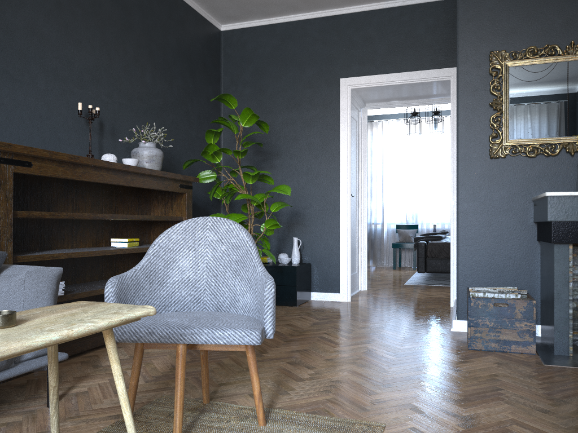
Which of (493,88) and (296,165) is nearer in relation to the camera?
(493,88)

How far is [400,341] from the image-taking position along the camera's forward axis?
3.34 m

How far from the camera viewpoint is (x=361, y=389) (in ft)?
7.73

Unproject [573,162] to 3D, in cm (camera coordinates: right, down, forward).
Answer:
(195, -43, 344)

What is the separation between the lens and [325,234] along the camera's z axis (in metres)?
5.18

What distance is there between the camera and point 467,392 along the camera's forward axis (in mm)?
2318

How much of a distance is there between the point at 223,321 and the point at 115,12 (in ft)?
10.0

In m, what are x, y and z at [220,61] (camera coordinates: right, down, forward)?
(-0.76, -1.81, 5.57)

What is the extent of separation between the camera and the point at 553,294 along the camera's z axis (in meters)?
3.01

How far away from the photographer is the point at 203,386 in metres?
2.14

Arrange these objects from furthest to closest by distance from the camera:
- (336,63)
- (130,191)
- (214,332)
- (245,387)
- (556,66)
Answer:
(336,63) → (130,191) → (556,66) → (245,387) → (214,332)

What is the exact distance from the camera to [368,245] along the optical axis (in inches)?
378

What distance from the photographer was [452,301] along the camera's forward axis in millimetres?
4755

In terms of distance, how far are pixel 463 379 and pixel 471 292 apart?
103cm

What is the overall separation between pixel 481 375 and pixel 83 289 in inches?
93.3

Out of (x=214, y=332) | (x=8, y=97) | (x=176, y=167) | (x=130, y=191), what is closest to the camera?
(x=214, y=332)

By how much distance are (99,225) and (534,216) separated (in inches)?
121

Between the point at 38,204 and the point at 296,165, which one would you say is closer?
the point at 38,204

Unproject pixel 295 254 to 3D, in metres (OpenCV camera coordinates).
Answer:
(0.06, 0.30, 4.99)

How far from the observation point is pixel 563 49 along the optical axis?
347cm

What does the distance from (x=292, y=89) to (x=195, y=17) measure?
3.95 feet

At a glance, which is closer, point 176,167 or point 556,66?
point 556,66

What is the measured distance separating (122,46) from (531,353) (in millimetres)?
3651
